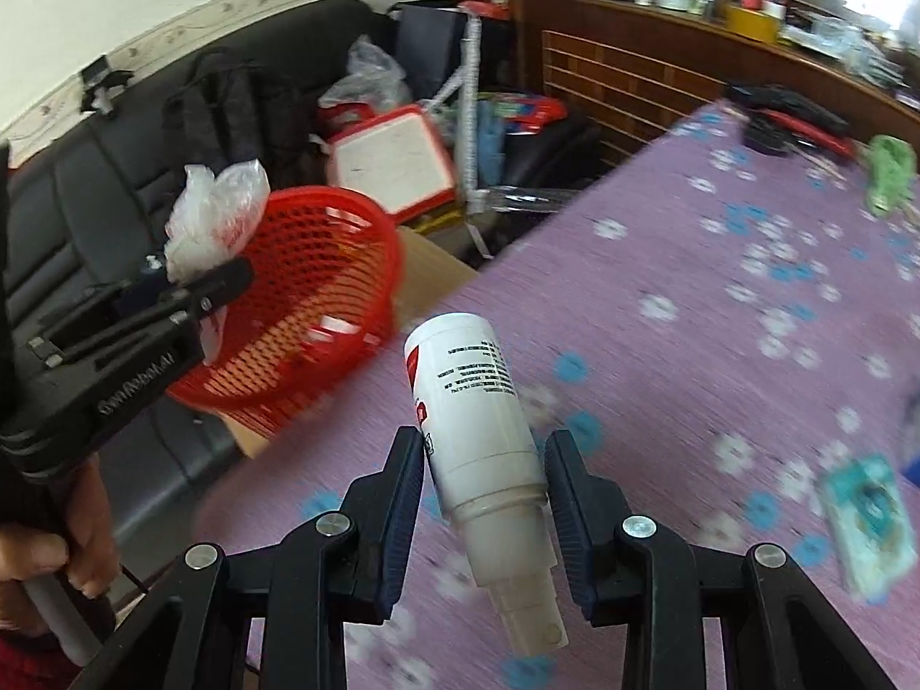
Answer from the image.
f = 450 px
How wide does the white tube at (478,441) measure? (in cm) 2.7 centimetres
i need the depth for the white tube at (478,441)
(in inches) 4.3 inches
